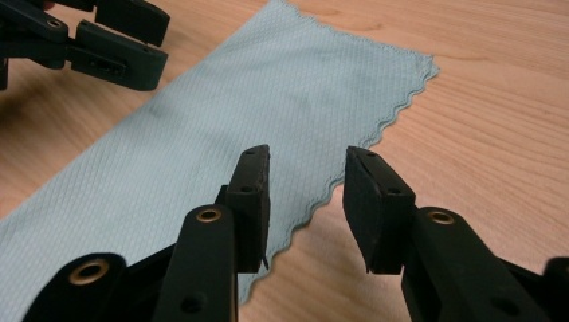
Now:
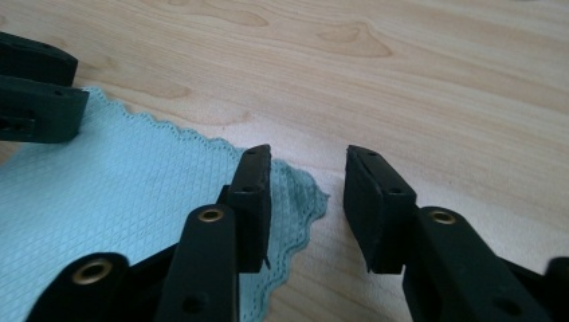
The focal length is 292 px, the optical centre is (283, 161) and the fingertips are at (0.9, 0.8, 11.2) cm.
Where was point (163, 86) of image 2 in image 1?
[320, 8]
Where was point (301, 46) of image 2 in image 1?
out of view
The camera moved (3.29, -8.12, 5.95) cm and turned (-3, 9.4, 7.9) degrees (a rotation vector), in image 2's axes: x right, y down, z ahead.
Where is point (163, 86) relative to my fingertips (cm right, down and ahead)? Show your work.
Match in image 1: (320, 8)
Lens distortion: small
With the camera's turn undone = (320, 8) rotated by (3, -9.4, -7.9) degrees = (249, -12)
Shift in y = -12 - 86 = -98 px
Pixels from centre = -12 - 161 = -173 px
Depth = (focal length · move down - pixels from centre · move ahead) / shift = (292 · (-8.12) - (-173) · 5.95) / (-98) = (-2371.04 - (-1029.35)) / (-98) = -1341.69 / (-98) = 13.7 cm
Right of the camera = (x - centre x) · depth / focal length = (163 - 283) · 13.7 / 292 = -5.6 cm
Down from the camera = (y - centre y) · depth / focal length = (86 - 161) · 13.7 / 292 = -3.5 cm
Offset = (right, down, depth) - fingertips = (-5.6, -3.5, 13.7) - (0.9, 0.8, 11.2) = (-6.5, -4.3, 2.5) cm
Would closing now pinch that exact spot? no
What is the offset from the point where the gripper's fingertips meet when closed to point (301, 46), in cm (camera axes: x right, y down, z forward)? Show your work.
Match in image 1: out of view, so can't triangulate
Depth by eye ≈ 14.8 cm
Right of the camera = (x - centre x) · depth / focal length = (301 - 283) · 14.8 / 292 = 0.9 cm
Down from the camera = (y - centre y) · depth / focal length = (46 - 161) · 14.8 / 292 = -5.8 cm
Offset = (right, down, depth) - fingertips = (0.9, -5.8, 14.8) - (0.9, 0.8, 11.2) = (0.0, -6.6, 3.6) cm
Would closing now pinch that exact spot? no
